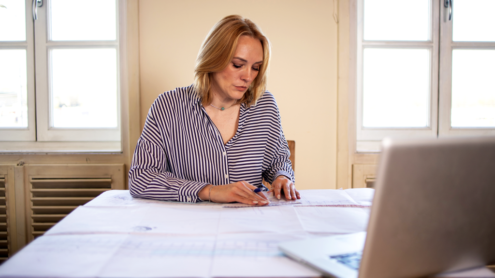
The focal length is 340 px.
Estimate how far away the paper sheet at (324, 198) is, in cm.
114.8
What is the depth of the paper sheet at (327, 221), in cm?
91.8
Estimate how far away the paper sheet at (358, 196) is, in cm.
119.7
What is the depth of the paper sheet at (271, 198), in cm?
111.0
